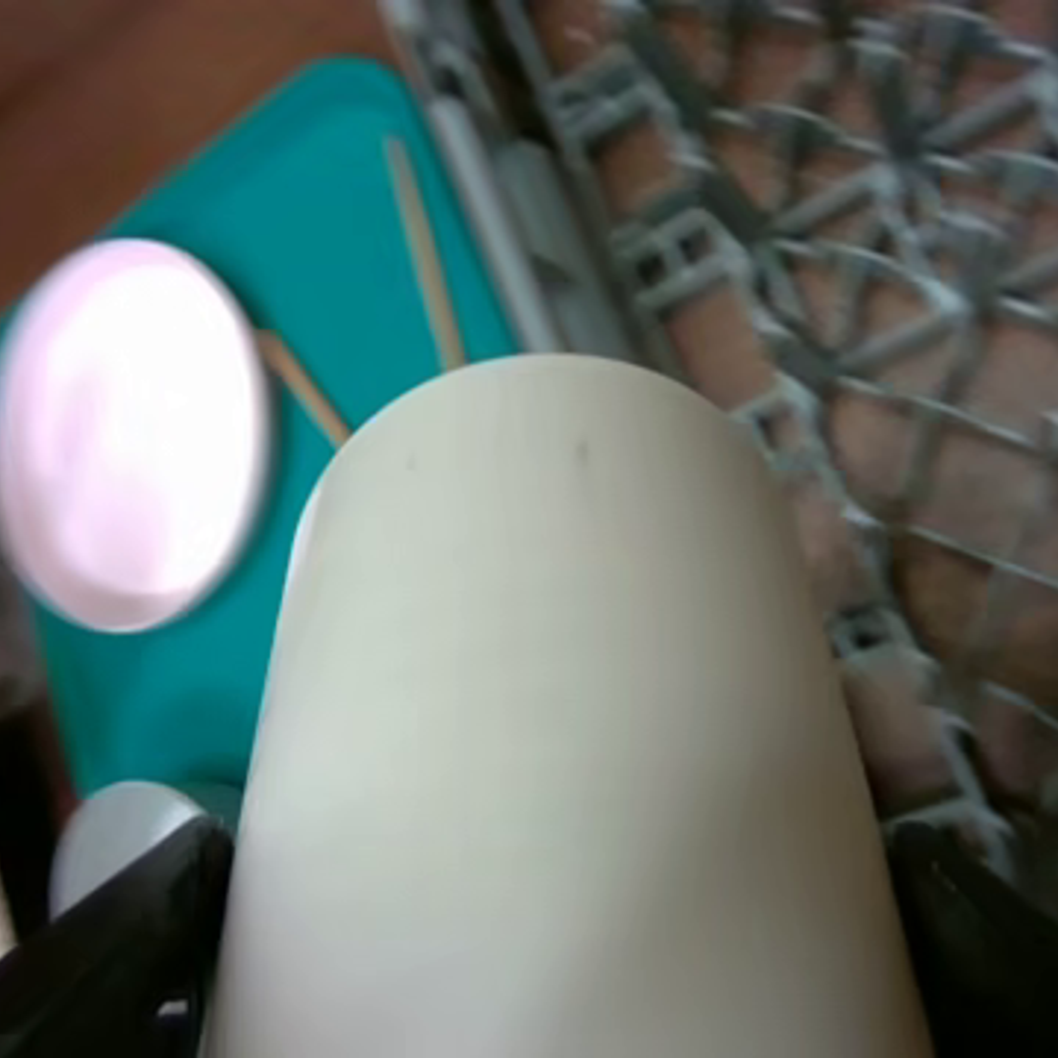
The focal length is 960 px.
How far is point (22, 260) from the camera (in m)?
0.515
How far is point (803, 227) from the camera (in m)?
0.319
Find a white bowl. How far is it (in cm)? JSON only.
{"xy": [130, 395], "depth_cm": 47.1}
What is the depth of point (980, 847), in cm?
29.4
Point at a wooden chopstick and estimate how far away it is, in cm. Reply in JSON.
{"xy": [274, 348], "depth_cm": 42.7}
